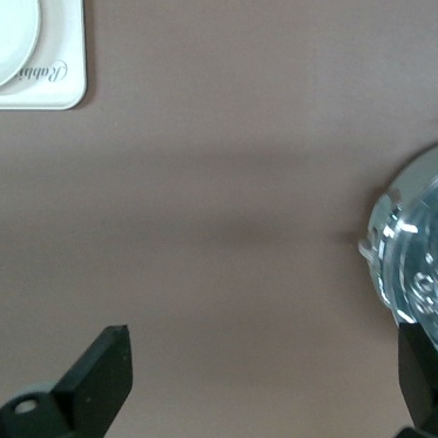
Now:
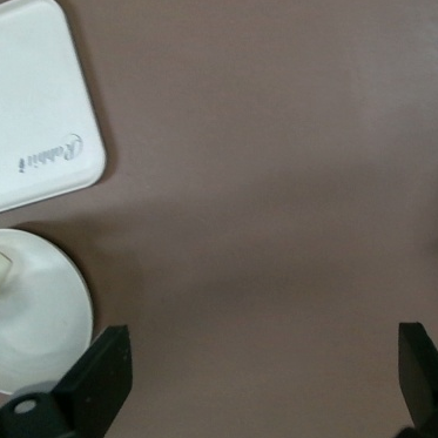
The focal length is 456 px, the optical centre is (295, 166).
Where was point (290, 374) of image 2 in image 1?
[193, 307]
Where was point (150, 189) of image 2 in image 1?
[117, 126]
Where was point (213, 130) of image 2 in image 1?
[182, 93]
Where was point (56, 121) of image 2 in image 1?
[49, 45]
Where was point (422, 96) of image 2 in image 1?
[358, 115]
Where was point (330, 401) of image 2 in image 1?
[220, 336]
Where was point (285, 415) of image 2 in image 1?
[181, 339]
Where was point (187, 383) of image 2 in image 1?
[106, 294]
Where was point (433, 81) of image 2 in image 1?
[371, 105]
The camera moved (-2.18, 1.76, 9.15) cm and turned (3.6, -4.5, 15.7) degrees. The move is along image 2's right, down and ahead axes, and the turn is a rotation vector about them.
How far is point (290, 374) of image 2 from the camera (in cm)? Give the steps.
Match in image 1: (193, 307)
Lens distortion: small
With the camera's turn undone = (193, 307) rotated by (-3.6, 4.5, -15.7) degrees = (274, 355)
Shift in y = 355 - 374 = -19 px
Pixels from centre = 355 - 166 = 189 px
Depth = (focal length * move down - pixels from centre * move ahead) / shift = (456 * 1.76 - 189 * 9.15) / (-19) = (802.56 - 1729.35) / (-19) = -926.79 / (-19) = 48.8 cm
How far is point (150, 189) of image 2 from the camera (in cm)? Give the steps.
Match in image 1: (117, 126)
Lens distortion: small
With the camera's turn undone = (117, 126) rotated by (-3.6, 4.5, -15.7) degrees = (157, 199)
Shift in y = 199 - 189 = 10 px
Pixels from centre = 199 - 166 = 33 px
Depth = (focal length * move down - pixels from centre * move ahead) / shift = (456 * 1.76 - 33 * 9.15) / 10 = (802.56 - 301.95) / 10 = 500.61 / 10 = 50.1 cm
